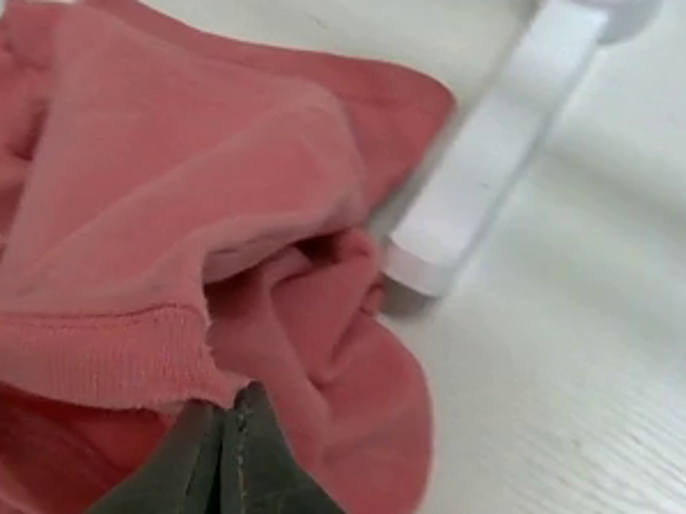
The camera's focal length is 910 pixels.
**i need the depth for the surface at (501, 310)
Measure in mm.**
373 millimeters.

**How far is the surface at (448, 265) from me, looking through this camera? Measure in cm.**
36.4 centimeters.

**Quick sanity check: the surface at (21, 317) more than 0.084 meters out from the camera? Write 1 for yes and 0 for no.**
1

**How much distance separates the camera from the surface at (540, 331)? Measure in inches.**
14.5 inches.

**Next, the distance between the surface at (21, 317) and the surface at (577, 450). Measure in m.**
0.234 meters.

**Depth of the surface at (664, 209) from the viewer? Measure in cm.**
38.7 centimeters.

